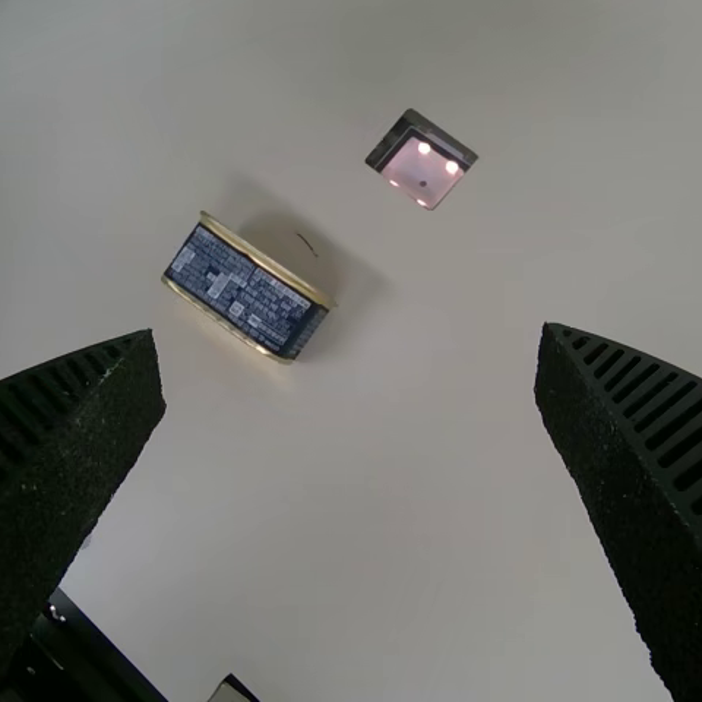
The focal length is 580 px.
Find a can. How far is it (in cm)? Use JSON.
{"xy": [247, 290], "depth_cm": 33.9}
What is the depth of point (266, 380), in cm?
38.4
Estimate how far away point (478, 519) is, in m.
0.358
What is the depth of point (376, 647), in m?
0.354
